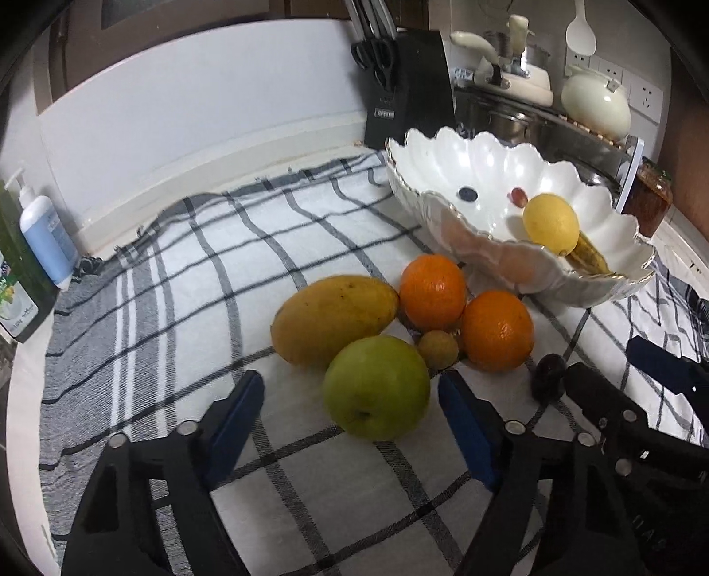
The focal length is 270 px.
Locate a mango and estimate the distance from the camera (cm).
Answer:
(333, 319), 13.5 cm

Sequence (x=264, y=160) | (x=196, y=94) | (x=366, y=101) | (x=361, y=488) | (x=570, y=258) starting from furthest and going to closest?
(x=366, y=101) > (x=264, y=160) > (x=196, y=94) > (x=570, y=258) > (x=361, y=488)

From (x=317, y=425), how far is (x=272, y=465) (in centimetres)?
3.3

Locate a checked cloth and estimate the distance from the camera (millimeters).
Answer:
[186,275], 214 millimeters

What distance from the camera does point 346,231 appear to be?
24.5 cm

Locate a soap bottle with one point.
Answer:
[44, 234]

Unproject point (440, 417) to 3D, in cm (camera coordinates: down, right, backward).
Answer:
(6.2, 4.8, -13.0)

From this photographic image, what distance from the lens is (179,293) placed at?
7.82 inches

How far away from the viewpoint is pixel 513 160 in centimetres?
28.1

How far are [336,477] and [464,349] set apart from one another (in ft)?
0.324

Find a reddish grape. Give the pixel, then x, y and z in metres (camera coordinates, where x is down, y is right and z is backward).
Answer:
[517,195], at (-0.127, 0.200, -0.266)

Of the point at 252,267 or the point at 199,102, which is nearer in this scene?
the point at 252,267

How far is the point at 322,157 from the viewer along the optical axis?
39.2 cm

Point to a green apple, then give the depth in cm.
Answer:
(377,388), 10.4 cm

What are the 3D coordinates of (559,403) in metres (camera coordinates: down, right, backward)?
(0.064, 0.130, -0.125)

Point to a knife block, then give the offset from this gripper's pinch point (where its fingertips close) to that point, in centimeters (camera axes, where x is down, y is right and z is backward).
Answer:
(409,89), offset (-34.6, 8.6, -17.4)

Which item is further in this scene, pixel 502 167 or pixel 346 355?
pixel 502 167

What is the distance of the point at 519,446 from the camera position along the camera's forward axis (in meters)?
0.060

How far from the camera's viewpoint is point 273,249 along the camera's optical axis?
0.757ft

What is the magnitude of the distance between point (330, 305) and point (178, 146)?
1.160ft

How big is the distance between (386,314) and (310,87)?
1.334 feet

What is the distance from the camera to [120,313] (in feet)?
0.606

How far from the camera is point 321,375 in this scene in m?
0.151
